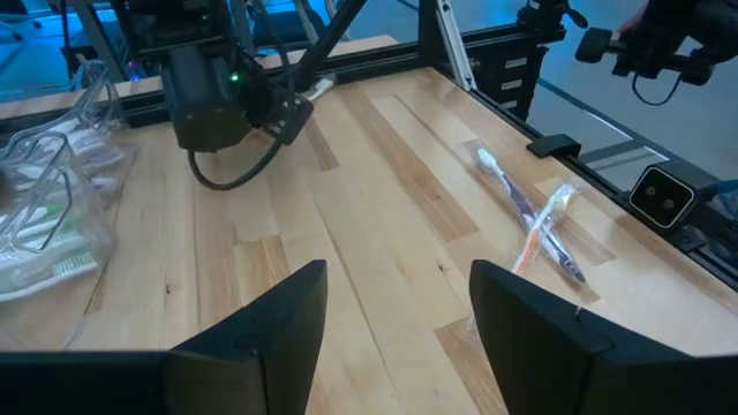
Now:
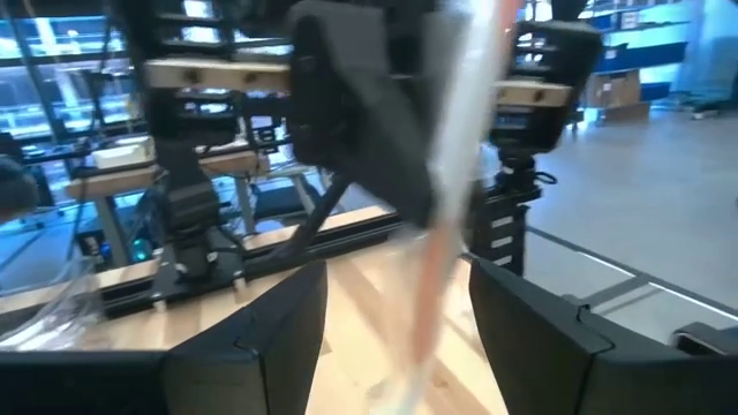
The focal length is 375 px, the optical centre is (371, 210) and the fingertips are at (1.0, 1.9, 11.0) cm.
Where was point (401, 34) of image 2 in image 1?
out of view
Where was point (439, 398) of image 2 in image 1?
[432, 206]
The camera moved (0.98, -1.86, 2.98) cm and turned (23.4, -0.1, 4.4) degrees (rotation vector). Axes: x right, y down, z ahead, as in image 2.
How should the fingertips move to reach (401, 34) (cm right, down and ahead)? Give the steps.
In image 1: out of view, so can't triangulate
Estimated depth ≈ 14.3 cm
Right of the camera = (x - centre x) * depth / focal length = (401 - 371) * 14.3 / 375 = 1.1 cm
Down from the camera = (y - centre y) * depth / focal length = (34 - 210) * 14.3 / 375 = -6.7 cm
Offset = (right, down, depth) - fingertips = (1.1, -6.7, 14.3) - (1.0, 1.9, 11.0) = (0.1, -8.6, 3.3) cm
Would closing now pinch that exact spot? no
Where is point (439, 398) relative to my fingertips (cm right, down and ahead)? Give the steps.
In image 1: (432, 206)
Lens distortion: small
With the camera's turn undone = (432, 206) rotated by (-23.4, 0.1, -4.4) degrees = (443, 362)
Shift in y = 362 - 398 = -36 px
Pixels from centre = 362 - 210 = 152 px
Depth = (focal length * move down - pixels from centre * move ahead) / shift = (375 * (-1.86) - 152 * 2.98) / (-36) = (-697.5 - 452.96) / (-36) = -1150.46 / (-36) = 32.0 cm
Right of the camera ≈ 5.9 cm
Down from the camera ≈ 16.2 cm
Offset = (right, down, depth) - fingertips = (5.9, 16.2, 32.0) - (1.0, 1.9, 11.0) = (4.9, 14.3, 21.0) cm
Would closing now pinch that exact spot? no
